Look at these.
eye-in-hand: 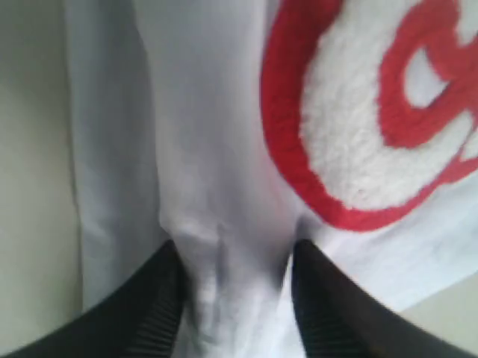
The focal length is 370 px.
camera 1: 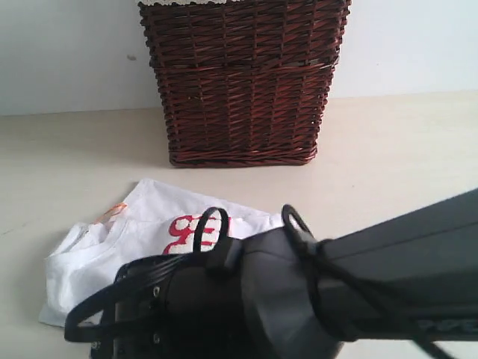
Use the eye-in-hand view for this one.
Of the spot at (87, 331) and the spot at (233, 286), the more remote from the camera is the spot at (233, 286).
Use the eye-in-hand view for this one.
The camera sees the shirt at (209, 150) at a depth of 10.4 cm.
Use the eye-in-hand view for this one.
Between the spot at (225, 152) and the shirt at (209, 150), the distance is 0.5 cm.
